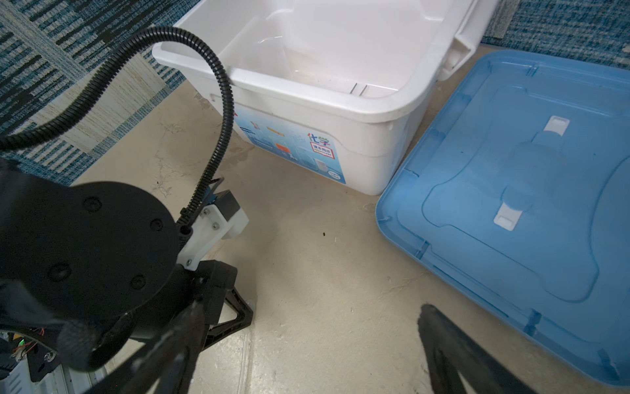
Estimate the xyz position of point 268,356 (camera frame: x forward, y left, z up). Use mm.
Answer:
(251, 49, -172)

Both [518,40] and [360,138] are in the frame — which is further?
[518,40]

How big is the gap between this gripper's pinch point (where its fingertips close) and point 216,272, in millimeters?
126

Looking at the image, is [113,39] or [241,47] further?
[113,39]

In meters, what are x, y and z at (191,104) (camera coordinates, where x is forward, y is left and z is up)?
(0.514, 0.278, 0.195)

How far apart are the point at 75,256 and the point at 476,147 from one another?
37.9cm

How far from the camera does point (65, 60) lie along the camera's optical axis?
46.1cm

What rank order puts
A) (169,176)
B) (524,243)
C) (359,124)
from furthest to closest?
1. (169,176)
2. (524,243)
3. (359,124)

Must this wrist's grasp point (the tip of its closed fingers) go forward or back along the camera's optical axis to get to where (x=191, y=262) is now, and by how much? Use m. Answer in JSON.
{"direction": "forward", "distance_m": 0.111}

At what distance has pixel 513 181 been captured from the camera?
0.261 metres

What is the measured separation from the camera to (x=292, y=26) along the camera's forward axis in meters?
0.384

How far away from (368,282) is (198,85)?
0.995ft

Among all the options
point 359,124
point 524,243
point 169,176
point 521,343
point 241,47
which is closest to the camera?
point 359,124

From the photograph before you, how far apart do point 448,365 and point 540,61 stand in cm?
43.2

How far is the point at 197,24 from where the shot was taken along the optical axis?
302 mm

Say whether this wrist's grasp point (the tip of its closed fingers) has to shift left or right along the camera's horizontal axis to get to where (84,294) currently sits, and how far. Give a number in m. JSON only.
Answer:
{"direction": "left", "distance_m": 0.090}

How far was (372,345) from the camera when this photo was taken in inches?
9.10

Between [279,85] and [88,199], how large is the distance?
136 mm

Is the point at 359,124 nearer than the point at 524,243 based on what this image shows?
Yes

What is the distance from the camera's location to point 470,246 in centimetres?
24.2

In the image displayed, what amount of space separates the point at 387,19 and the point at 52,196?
0.366 metres

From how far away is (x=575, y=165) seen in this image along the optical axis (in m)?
0.252

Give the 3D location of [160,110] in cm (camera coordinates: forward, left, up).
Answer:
(53.7, 36.6, 18.9)

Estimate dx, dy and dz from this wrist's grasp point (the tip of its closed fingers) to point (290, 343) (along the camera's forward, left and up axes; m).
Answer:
(0.157, 0.023, -0.107)

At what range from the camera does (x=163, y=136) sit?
19.16 inches

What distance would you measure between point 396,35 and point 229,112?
26.2 centimetres

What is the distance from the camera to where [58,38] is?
0.442m
